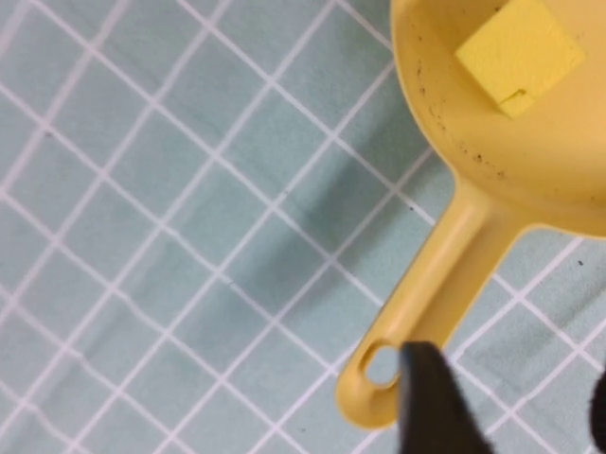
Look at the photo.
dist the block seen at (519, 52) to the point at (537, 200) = 6.8cm
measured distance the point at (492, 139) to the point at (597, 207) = 5.6cm
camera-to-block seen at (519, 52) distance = 26.4cm
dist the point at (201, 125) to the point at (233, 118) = 1.9cm
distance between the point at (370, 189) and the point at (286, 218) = 4.9cm
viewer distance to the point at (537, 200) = 26.4cm
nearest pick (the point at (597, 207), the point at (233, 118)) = the point at (597, 207)
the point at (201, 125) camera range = 32.0cm
